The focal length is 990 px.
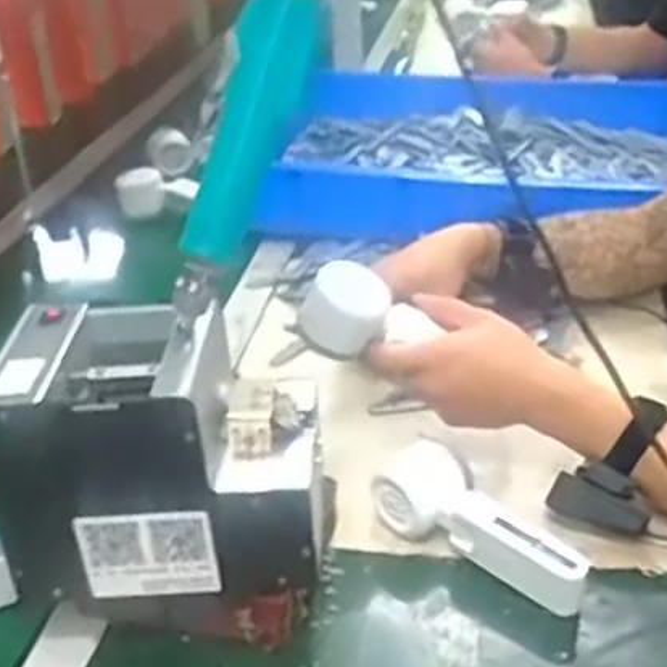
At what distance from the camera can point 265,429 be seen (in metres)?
0.584

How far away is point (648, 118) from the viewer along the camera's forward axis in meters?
1.327

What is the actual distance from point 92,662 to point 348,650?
15.5cm

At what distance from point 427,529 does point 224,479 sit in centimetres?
16.5

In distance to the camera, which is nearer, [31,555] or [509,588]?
[31,555]

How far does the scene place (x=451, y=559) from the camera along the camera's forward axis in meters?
0.654

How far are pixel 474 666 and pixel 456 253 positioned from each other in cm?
39.2

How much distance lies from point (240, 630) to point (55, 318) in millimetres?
217

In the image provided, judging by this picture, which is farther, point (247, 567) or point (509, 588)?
point (509, 588)

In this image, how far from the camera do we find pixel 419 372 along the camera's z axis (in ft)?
2.320

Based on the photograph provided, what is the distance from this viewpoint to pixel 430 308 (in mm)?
735

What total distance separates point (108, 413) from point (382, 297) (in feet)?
0.831

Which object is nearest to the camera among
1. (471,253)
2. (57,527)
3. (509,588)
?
(57,527)

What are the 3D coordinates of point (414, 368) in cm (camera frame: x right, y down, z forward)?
(5.8, 2.5, 70.5)

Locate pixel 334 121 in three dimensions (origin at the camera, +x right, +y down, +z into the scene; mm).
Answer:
(3, -284, 1365)

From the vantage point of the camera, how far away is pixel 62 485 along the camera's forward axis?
0.553m

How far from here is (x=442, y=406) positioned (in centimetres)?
71.4

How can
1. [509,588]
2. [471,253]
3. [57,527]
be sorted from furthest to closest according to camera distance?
[471,253] > [509,588] > [57,527]

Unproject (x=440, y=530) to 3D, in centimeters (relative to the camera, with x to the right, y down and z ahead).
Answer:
(7.3, 13.4, 66.2)

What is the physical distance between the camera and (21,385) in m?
0.540

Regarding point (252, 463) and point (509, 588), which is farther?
point (509, 588)

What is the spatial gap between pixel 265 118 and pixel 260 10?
0.058 m

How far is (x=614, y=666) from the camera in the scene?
1.893 ft
